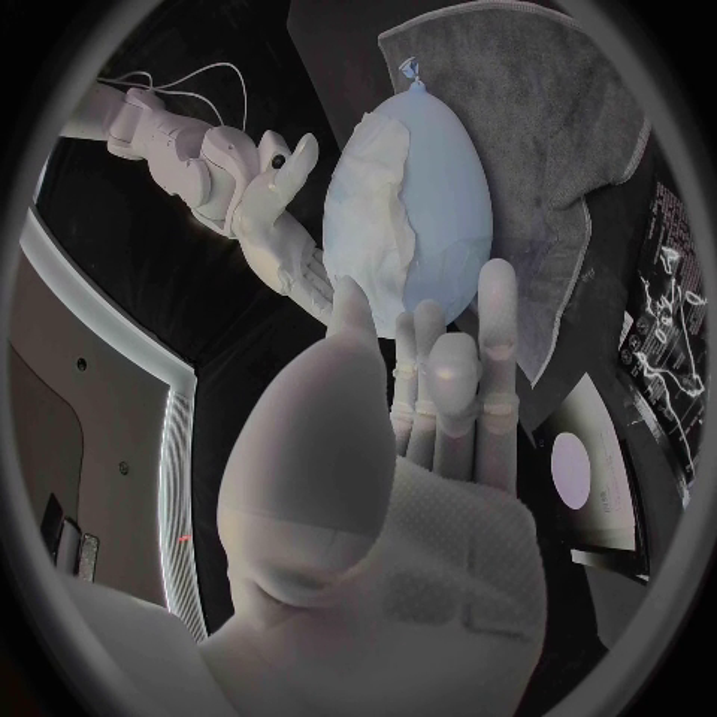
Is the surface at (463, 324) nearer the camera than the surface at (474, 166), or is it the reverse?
The surface at (474, 166) is in front.

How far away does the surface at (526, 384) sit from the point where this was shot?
Maybe 24.5 centimeters.

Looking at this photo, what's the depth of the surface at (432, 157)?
About 10.5 centimeters from the camera.

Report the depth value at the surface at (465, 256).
Its depth is about 13.1 centimeters.

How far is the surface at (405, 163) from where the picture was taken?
Depth: 10.6 centimeters.

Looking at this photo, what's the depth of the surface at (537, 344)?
Around 19.1 centimeters.

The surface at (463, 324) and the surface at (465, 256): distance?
My estimate is 27.2 centimeters.

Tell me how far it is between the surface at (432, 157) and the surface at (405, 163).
approx 2.0 centimeters

